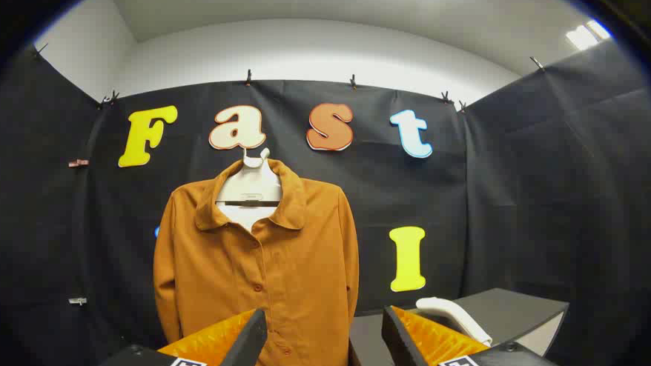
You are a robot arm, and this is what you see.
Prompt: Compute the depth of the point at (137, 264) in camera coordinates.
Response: Roughly 72.9 cm.

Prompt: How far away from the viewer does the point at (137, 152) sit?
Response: The depth is 84.3 cm.

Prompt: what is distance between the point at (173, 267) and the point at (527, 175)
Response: Roughly 129.7 cm.

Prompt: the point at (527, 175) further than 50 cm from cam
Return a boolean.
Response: True

